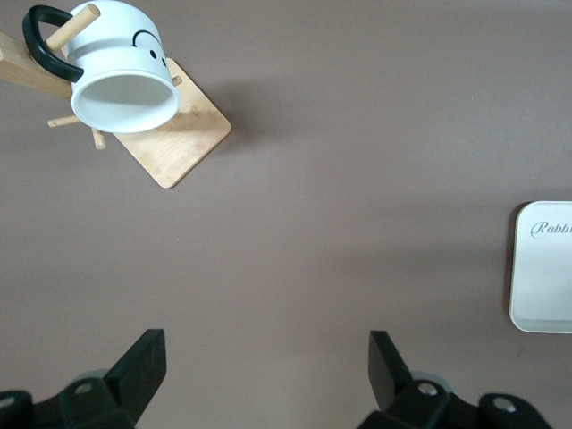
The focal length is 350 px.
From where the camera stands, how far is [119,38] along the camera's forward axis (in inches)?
11.51

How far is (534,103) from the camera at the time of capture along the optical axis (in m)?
0.55

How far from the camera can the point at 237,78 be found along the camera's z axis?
0.57 m

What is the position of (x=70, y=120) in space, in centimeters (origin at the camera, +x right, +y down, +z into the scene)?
(-27.8, -12.5, 43.6)

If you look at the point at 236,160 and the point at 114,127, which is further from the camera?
the point at 236,160

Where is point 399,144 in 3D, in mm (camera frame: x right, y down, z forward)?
(181, -122, 568)

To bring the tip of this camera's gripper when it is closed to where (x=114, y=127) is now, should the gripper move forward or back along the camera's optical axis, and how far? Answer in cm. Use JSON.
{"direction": "forward", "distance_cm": 20.5}

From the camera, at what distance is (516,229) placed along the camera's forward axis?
1.861 ft

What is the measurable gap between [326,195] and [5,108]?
58.1cm

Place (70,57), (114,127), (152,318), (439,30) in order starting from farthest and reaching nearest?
1. (152,318)
2. (439,30)
3. (114,127)
4. (70,57)

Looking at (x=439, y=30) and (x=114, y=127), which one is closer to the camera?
(x=114, y=127)

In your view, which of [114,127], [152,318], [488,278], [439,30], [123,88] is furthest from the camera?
[152,318]

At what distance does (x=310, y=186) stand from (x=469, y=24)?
356mm

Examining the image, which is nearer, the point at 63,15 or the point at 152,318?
the point at 63,15

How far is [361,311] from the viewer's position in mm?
602

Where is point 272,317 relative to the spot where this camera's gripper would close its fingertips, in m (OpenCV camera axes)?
(-0.019, 0.114, 0.449)

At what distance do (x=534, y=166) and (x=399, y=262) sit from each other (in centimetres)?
26.6

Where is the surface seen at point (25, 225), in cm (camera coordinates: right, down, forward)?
(-47.9, 1.3, 62.4)

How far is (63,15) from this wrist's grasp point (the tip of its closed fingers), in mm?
336

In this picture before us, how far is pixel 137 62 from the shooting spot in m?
0.30

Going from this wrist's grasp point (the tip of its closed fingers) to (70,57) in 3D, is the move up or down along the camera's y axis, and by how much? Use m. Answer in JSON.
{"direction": "up", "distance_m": 0.199}

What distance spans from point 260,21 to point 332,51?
12.7 centimetres

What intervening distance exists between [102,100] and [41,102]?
1.220 ft

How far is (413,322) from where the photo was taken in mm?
598

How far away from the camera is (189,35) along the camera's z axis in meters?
0.57

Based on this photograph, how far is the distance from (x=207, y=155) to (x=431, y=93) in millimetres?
381

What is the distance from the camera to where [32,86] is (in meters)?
0.30
